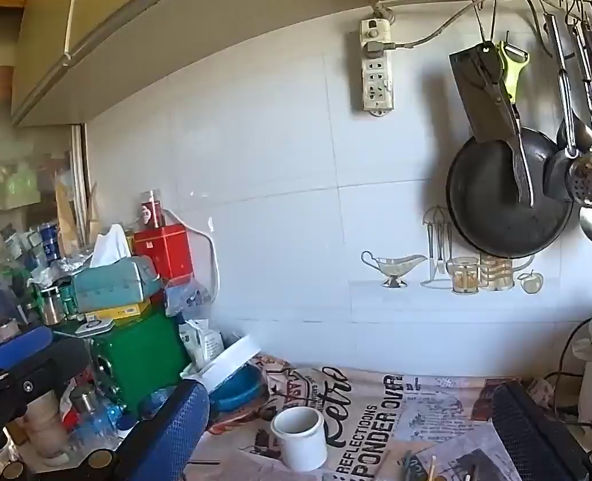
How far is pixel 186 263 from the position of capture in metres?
0.892

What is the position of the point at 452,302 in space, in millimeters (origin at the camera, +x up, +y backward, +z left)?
(-119, -646, -310)

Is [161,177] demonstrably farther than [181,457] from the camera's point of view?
Yes

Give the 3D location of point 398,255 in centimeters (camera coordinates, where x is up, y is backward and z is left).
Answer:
(-2.8, -68.1, -20.3)

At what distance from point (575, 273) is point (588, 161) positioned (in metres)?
0.239

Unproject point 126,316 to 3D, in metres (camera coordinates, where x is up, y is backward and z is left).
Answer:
(-0.167, -0.762, 0.410)

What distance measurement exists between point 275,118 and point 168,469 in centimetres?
74.3

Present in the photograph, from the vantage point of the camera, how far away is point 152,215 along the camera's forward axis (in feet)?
2.834

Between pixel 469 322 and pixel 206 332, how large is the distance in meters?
0.559

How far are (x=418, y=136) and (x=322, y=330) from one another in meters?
0.468

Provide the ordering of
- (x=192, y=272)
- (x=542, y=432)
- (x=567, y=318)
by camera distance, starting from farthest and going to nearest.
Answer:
(x=192, y=272) → (x=567, y=318) → (x=542, y=432)

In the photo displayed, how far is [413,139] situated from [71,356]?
0.637 metres

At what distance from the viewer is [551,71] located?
0.476 m

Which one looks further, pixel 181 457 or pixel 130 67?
pixel 130 67

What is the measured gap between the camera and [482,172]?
511 mm

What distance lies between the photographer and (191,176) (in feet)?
2.845

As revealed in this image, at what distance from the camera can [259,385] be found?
29.77 inches

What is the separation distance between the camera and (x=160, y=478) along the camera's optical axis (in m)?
0.072

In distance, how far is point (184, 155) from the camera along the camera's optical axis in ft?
2.848

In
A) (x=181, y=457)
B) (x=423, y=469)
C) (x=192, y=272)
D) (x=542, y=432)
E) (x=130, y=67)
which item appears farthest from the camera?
(x=192, y=272)

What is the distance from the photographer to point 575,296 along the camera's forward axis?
0.529 meters

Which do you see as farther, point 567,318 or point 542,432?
point 567,318

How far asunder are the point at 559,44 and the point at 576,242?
37.4 cm
